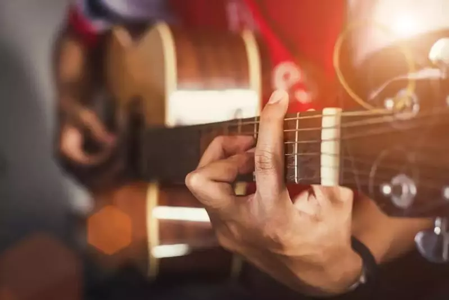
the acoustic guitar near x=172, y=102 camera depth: 1080 mm
